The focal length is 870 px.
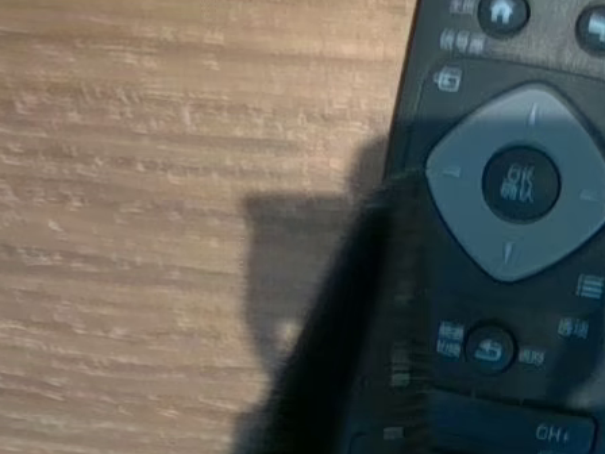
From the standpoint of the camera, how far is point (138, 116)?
0.176m

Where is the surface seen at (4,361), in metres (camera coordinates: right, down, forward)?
(-0.056, 0.026, 0.184)

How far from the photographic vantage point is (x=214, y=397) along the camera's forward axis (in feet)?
0.581

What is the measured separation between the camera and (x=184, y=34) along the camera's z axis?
173mm

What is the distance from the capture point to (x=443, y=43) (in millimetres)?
150

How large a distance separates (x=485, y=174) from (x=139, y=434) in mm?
86

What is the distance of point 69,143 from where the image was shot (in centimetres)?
17.8

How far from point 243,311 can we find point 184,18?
58 mm

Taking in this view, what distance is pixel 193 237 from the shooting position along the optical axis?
0.175 metres

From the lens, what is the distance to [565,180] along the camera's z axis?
0.144 metres

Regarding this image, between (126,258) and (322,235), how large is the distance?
38 millimetres

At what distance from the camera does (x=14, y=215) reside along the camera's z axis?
0.181 meters

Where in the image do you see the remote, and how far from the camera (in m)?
[542, 129], 0.145 m

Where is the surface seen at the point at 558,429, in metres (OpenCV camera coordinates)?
(0.044, 0.035, 0.147)
